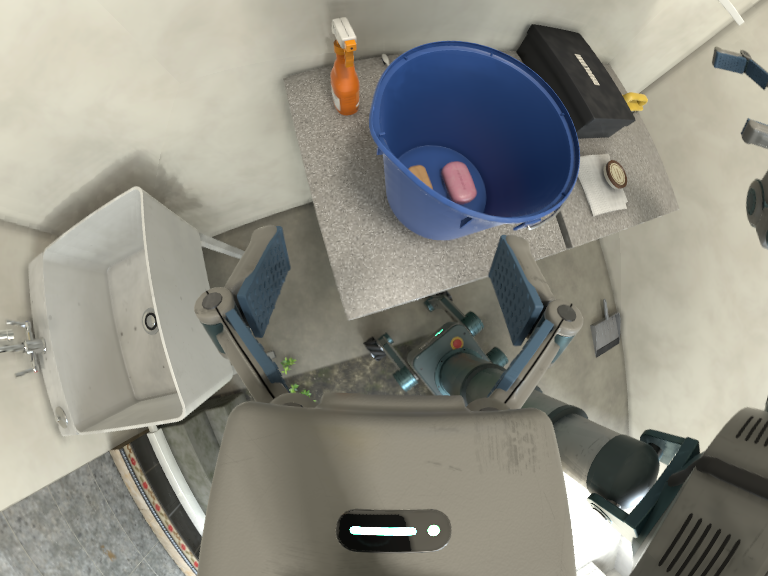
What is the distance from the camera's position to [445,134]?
53.4 centimetres

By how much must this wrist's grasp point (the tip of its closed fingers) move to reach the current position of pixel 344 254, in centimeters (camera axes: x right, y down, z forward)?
(-7.6, -4.4, 41.3)

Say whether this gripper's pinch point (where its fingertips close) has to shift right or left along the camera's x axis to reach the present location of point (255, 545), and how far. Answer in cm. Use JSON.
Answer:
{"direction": "left", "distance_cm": 2.5}

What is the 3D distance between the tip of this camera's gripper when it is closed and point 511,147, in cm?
45.2

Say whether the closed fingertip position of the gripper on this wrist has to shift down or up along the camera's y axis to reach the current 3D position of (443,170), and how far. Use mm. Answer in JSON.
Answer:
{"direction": "up", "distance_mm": 210}

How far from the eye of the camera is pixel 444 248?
564mm

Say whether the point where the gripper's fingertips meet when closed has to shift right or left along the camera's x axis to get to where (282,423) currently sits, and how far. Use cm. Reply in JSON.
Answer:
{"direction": "left", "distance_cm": 2.3}

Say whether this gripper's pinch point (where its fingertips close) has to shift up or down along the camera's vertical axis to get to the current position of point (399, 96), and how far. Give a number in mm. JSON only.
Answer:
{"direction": "up", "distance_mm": 261}

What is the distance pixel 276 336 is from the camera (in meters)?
1.369

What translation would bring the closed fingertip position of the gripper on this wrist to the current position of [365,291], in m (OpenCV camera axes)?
(-0.037, 0.024, 0.412)

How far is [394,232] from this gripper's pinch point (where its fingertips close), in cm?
43.2

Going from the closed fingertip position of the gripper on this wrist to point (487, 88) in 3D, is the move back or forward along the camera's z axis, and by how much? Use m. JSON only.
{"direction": "forward", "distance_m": 0.257}

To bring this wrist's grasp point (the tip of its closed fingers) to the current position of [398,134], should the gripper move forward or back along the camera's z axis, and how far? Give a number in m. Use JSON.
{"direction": "forward", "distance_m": 0.343}

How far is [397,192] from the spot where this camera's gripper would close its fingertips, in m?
0.303

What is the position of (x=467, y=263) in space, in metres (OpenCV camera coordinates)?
(0.161, -0.047, 0.566)

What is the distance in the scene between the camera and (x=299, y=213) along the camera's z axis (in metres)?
1.415

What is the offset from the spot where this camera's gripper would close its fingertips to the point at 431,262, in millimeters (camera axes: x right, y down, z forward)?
(86, -30, 425)

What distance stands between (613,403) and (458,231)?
77.24 inches

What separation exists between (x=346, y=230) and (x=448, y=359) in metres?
0.645

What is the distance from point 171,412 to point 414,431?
0.776 metres
